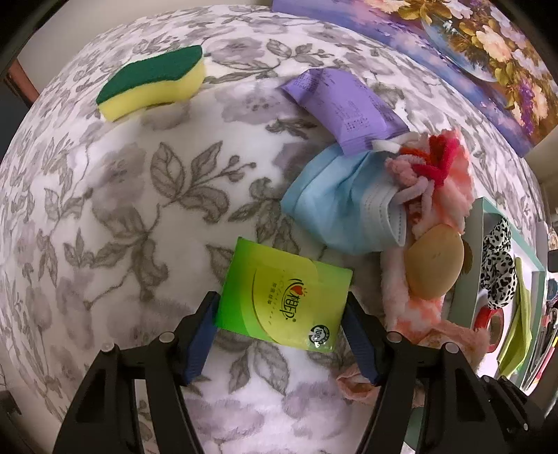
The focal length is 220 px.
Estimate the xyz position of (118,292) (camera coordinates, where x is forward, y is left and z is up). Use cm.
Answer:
(11.5, 11.0, -3.6)

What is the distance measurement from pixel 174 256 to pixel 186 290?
23 mm

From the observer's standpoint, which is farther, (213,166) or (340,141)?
(213,166)

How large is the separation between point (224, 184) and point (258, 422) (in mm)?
166

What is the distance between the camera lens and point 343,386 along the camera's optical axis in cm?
11.0

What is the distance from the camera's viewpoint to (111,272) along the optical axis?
0.382ft

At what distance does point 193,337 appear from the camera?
75 mm

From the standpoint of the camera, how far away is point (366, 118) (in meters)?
0.111

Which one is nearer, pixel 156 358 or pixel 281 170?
pixel 156 358

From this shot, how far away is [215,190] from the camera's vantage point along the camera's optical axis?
13.3 centimetres

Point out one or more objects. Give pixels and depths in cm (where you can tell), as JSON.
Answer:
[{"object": "floral blanket", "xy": [140, 196], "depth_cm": 12.8}, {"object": "green-and-yellow sponge", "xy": [153, 82], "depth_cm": 11.0}, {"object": "purple pack", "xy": [345, 105], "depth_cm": 11.1}, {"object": "green tissue pack", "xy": [283, 300], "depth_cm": 9.8}, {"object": "flower painting", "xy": [471, 52]}, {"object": "blue face mask", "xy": [335, 203], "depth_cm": 11.4}]

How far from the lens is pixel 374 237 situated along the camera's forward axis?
10.1 cm

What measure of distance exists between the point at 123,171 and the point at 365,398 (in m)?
0.235

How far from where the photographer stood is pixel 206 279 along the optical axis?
4.85 inches

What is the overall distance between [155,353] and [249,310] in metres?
0.048

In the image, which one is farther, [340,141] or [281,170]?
[281,170]

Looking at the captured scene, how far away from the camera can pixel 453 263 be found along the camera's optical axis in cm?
10.0

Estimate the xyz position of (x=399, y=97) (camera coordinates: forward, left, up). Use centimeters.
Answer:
(15.6, -12.3, 14.4)
